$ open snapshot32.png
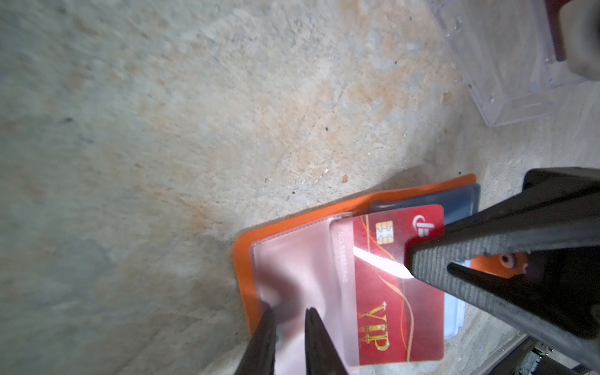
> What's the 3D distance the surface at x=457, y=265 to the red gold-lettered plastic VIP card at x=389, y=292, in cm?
I'd say 3.5 centimeters.
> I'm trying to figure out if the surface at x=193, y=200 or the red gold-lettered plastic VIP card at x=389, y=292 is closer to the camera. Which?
The surface at x=193, y=200 is closer to the camera.
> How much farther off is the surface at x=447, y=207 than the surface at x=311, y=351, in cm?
Around 4.4 centimeters deeper.
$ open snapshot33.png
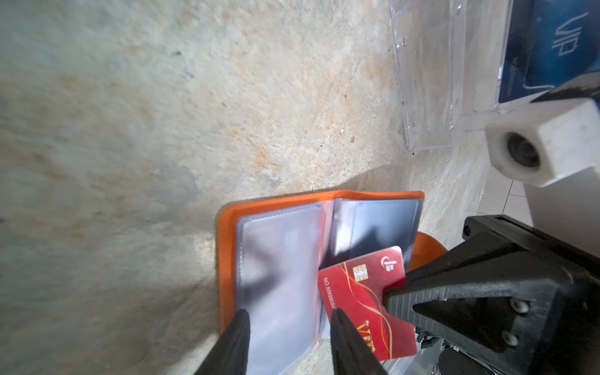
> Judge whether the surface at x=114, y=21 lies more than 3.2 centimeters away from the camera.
Yes.
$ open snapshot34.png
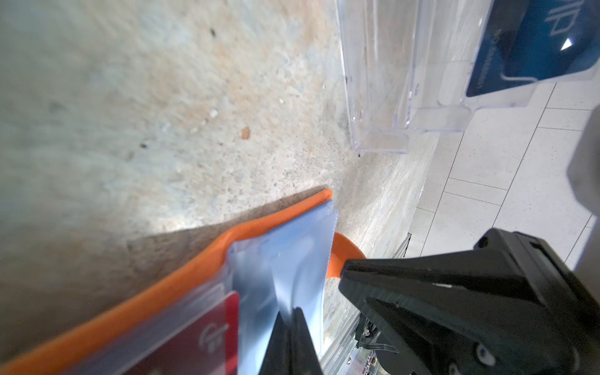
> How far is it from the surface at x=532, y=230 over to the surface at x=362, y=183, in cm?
Estimated: 63.6 centimeters.
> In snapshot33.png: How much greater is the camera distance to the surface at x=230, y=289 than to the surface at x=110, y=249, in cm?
Just about 2.8 centimeters.
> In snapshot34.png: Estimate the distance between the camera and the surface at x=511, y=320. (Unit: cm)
8.1 centimeters.
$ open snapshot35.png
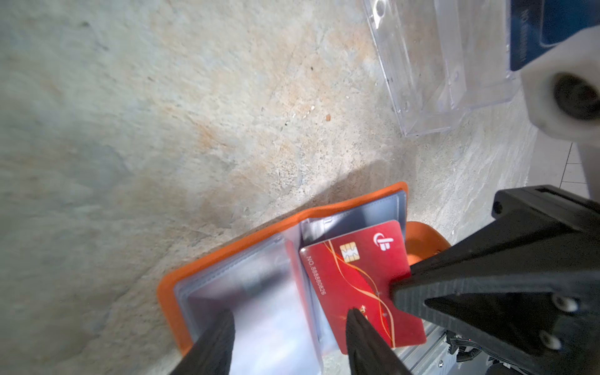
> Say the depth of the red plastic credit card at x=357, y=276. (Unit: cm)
Somewhere near 11.7 centimeters.
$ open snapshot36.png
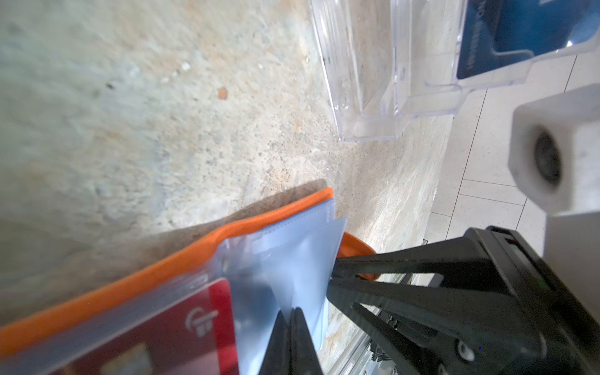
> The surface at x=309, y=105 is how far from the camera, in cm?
I'd say 10.1 centimeters.
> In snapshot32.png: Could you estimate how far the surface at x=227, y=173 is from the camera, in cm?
7.8 centimeters.
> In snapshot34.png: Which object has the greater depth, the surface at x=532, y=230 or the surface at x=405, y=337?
Farther: the surface at x=532, y=230
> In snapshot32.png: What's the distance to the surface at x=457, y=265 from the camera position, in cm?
Somewhere near 10.4 centimeters.
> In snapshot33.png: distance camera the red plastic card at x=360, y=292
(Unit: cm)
Roughly 13.3 centimeters from the viewpoint.
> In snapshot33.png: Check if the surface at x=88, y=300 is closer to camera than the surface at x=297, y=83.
Yes.
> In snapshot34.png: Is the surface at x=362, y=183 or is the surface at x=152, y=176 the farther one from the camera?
That's the surface at x=362, y=183.
